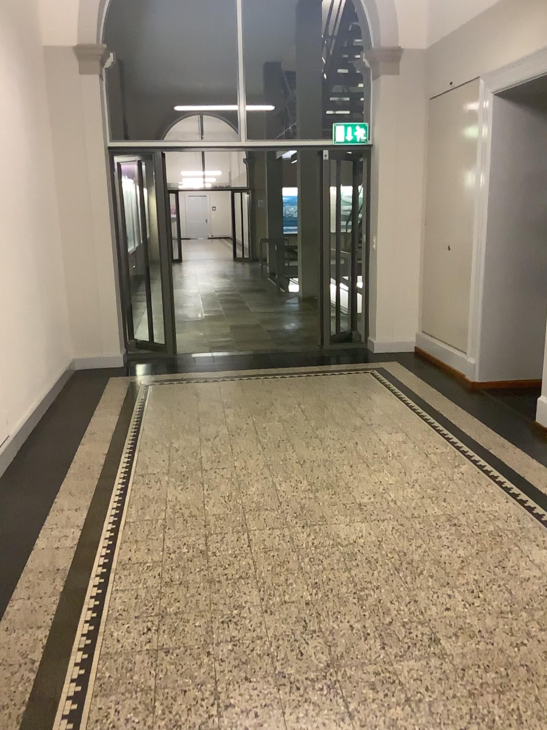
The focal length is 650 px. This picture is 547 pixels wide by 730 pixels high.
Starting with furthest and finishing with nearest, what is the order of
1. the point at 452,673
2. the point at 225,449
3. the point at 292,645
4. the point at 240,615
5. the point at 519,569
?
the point at 225,449 > the point at 519,569 > the point at 240,615 > the point at 292,645 > the point at 452,673

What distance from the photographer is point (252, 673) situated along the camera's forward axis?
7.28 feet

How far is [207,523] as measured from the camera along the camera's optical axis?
3.25 metres

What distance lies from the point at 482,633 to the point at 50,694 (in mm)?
1502

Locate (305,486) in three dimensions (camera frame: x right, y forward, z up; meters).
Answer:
(0.18, 3.66, -0.68)

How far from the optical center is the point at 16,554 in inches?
118

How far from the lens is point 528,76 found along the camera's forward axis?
4467 mm

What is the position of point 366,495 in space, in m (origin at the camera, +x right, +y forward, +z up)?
(0.50, 3.53, -0.70)

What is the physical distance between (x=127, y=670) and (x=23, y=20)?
4.55 metres

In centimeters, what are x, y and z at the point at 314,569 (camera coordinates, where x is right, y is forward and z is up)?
(17, 283, -88)

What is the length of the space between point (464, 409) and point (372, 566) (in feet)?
7.94

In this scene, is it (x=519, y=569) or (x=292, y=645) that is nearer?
(x=292, y=645)

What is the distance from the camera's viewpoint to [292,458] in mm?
4057

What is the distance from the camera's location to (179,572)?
282cm

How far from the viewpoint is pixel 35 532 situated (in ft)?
10.4

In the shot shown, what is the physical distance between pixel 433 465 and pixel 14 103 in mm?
3643

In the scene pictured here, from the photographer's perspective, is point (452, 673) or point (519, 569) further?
point (519, 569)

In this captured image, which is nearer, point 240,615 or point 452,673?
point 452,673

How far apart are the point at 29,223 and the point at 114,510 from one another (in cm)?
242

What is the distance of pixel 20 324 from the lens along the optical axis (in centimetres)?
446

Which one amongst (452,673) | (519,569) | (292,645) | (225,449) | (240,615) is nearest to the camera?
(452,673)

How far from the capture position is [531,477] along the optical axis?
12.1 feet

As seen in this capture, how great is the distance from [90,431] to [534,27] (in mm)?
4104
